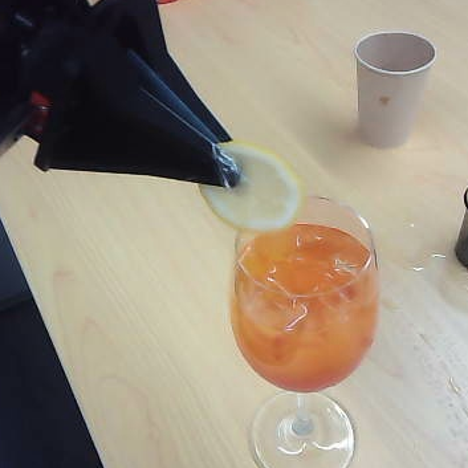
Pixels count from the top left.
Longest visible extent of the paper cup near <394, 58>? (Unit: inches) Return JSON.
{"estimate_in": 4.2}
To grasp the paper cup near <394, 58>, what opening width is needed? (Unit: inches) Return JSON.
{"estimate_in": 2.3}
Which is further into the scene, the paper cup near <394, 58> or the lemon slice near <264, 202>? Return JSON.
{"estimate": "paper cup"}
